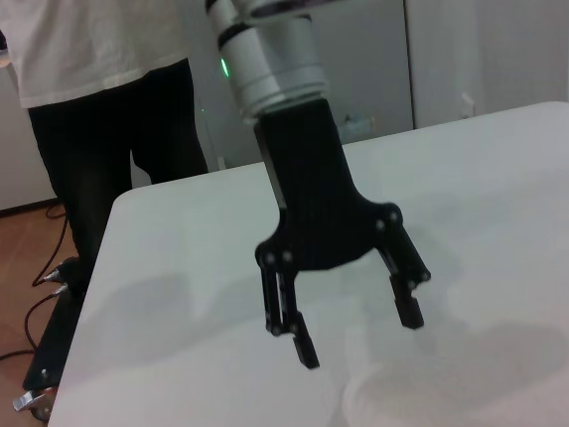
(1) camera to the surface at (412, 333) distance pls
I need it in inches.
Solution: approximately 18.9 inches
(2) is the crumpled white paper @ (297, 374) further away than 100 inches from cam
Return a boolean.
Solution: no crumpled white paper visible
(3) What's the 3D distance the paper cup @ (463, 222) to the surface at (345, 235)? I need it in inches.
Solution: no paper cup in this image
